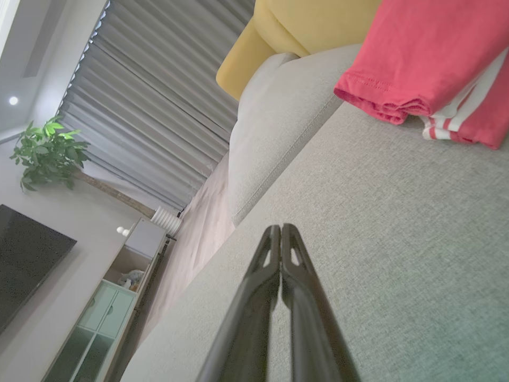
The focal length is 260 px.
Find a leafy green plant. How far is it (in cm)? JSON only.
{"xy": [46, 154], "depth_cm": 267.9}
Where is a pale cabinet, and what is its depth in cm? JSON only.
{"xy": [118, 296], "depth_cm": 217.4}
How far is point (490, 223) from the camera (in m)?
0.13
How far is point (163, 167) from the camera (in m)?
3.81
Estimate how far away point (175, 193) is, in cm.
401.5
